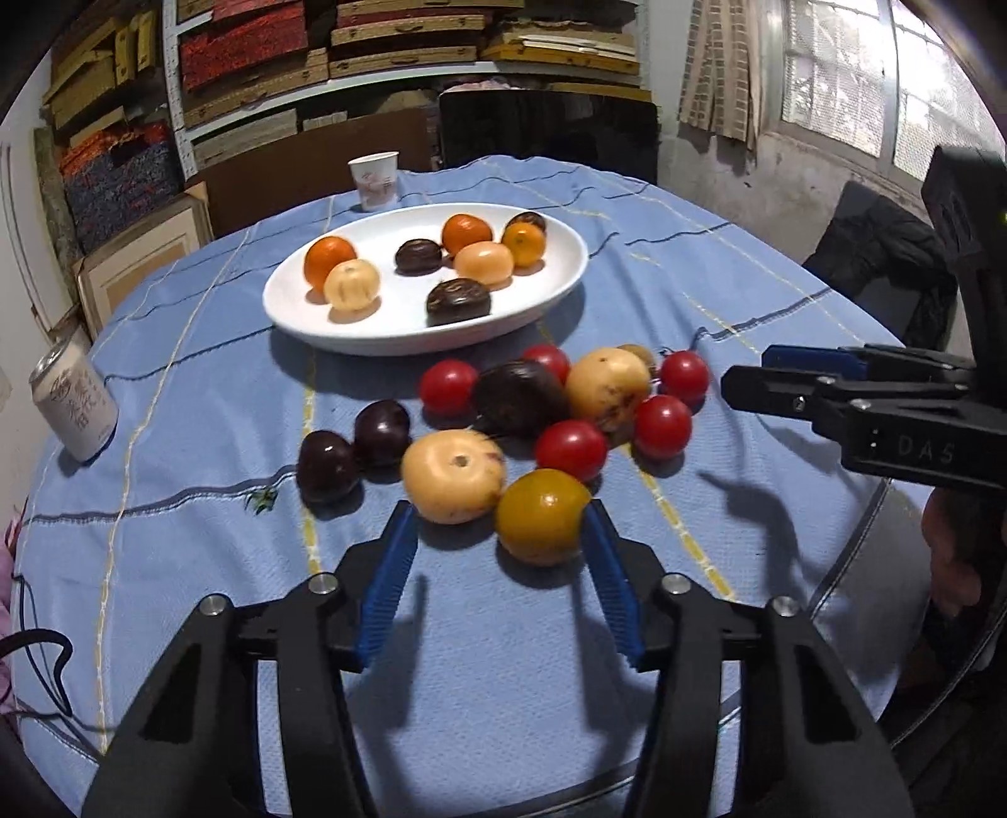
grip width for the pale yellow fruit near (454,476) ... 4.0 centimeters
larger camera distance the white plate near (554,296) or the orange-yellow fruit near (543,516) ... The white plate
closest to lens, the paper cup near (375,180) or the pale yellow fruit near (454,476) ... The pale yellow fruit
